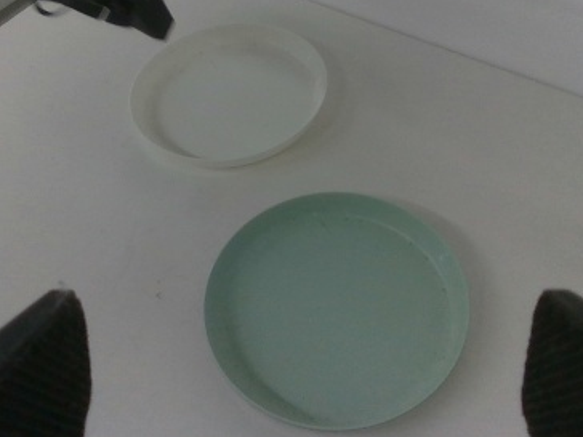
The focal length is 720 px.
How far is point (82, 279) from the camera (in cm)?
56.3
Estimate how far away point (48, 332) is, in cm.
10.0
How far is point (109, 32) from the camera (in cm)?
77.6
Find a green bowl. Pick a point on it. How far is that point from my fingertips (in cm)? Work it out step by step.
Where the fingertips would meet: pixel (303, 352), depth ≈ 11.9 cm
Green bowl: pixel (337, 306), depth ≈ 52.5 cm
Ahead = object depth − fingertip depth = 52.5 − 11.9 = 40.6 cm
Right of the fingertips ≈ 5.0 cm
Down from the fingertips ≈ 7.6 cm
Total distance = √(ahead² + right² + down²) = √(40.6² + 5.0² + 7.6²) = 41.6 cm
